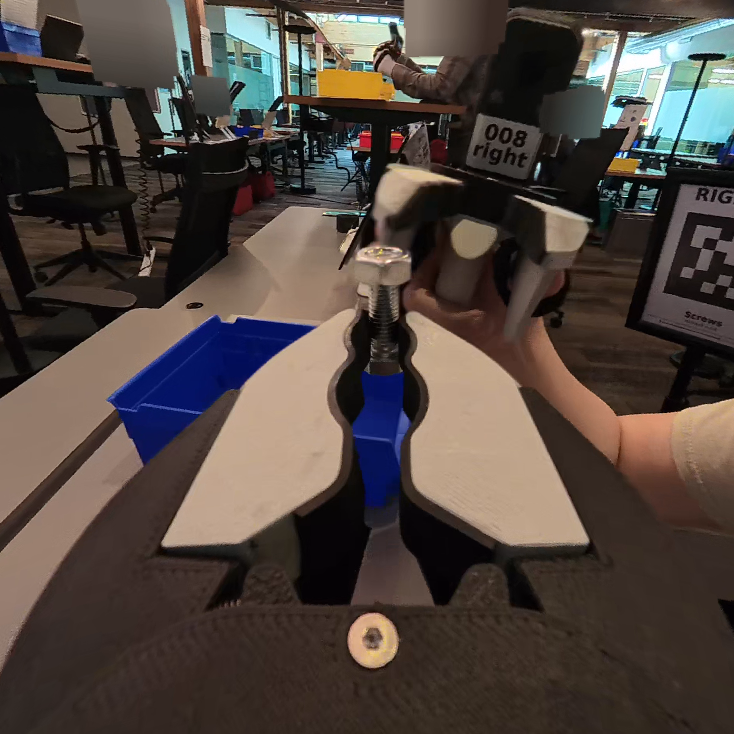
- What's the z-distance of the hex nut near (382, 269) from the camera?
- 4.7 in
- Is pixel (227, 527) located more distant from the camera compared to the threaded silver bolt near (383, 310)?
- no
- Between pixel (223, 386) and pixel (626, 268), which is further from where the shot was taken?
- pixel (626, 268)
